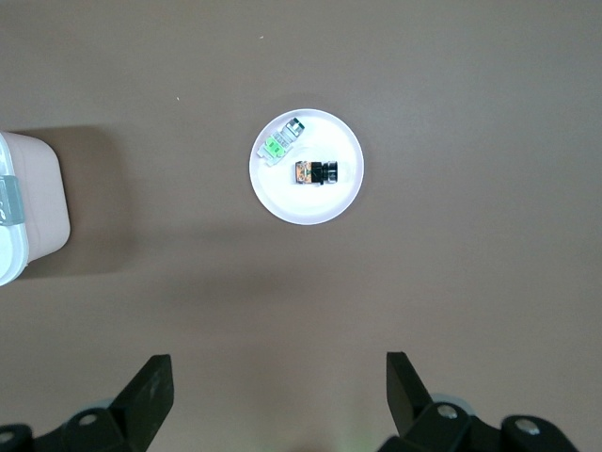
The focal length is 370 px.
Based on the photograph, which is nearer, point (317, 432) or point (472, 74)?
point (472, 74)

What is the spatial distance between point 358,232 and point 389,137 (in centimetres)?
16.4

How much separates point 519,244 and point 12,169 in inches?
30.35

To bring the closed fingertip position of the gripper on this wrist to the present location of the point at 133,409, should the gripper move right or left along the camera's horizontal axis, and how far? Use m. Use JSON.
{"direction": "left", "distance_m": 0.043}

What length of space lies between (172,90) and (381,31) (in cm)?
34.8

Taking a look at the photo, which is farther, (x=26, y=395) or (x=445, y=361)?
(x=26, y=395)

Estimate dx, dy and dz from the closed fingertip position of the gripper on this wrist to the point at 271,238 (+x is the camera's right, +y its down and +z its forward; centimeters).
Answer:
(-4.4, -4.0, 46.2)

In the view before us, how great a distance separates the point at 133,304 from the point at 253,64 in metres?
0.468

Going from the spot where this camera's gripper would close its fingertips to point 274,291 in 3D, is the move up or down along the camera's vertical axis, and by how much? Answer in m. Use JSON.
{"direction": "down", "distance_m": 0.053}

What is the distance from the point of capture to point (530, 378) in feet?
2.111

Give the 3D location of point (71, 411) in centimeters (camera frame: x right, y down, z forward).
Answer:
(-44.8, 35.4, 69.5)

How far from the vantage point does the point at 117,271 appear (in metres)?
0.648

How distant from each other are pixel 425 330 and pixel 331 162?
0.336 metres

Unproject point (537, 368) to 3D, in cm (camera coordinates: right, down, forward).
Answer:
(41.6, 25.1, 64.0)

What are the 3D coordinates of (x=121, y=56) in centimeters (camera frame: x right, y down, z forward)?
(-29.6, -28.0, 59.0)

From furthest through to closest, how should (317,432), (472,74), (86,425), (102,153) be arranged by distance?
(317,432)
(102,153)
(472,74)
(86,425)

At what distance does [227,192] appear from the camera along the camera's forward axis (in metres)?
0.618

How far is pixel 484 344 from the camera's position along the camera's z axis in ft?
2.092

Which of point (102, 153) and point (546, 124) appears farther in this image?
point (102, 153)

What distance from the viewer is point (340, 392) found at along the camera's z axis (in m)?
0.665

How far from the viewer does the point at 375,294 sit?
2.076 feet

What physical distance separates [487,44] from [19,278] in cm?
89.5

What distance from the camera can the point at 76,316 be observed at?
66.6cm

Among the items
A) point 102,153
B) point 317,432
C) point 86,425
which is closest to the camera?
point 86,425

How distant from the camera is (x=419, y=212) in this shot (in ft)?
1.993

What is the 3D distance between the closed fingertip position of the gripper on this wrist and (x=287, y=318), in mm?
494

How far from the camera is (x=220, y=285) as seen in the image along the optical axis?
2.111 feet
